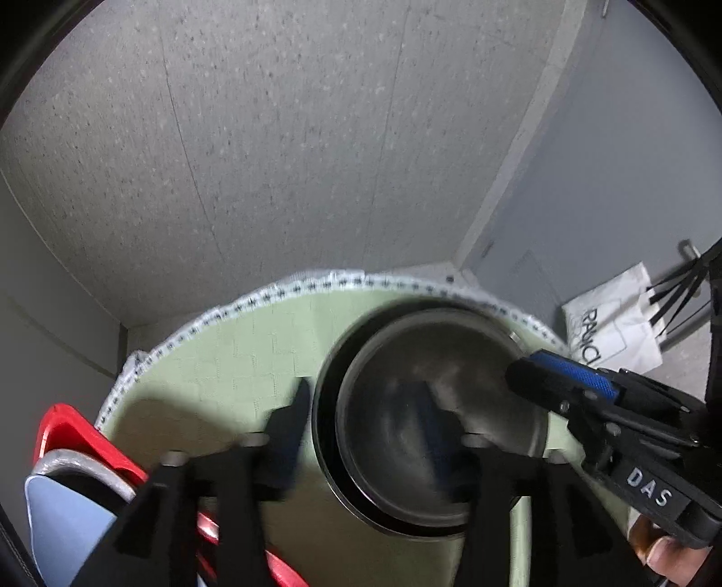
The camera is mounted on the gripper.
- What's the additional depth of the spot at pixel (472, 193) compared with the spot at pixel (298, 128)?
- 381 mm
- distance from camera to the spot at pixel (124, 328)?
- 1046 mm
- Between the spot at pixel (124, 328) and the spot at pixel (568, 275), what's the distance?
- 1958 mm
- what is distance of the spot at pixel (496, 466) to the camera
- 66 mm
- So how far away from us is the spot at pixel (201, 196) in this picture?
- 634 mm
